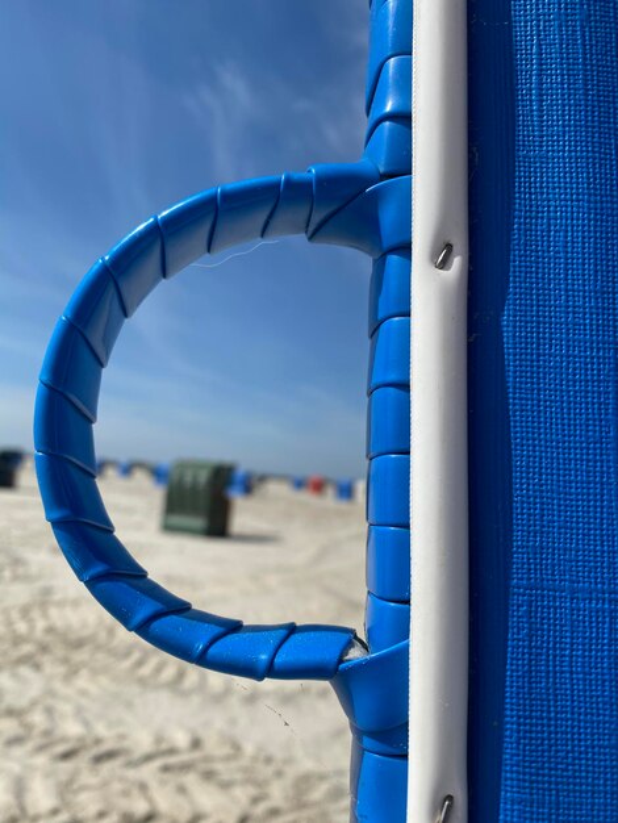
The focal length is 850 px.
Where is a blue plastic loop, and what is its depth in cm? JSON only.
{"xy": [83, 393], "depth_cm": 24.9}
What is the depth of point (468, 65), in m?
0.263
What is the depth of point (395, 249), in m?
0.264
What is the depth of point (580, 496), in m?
0.240
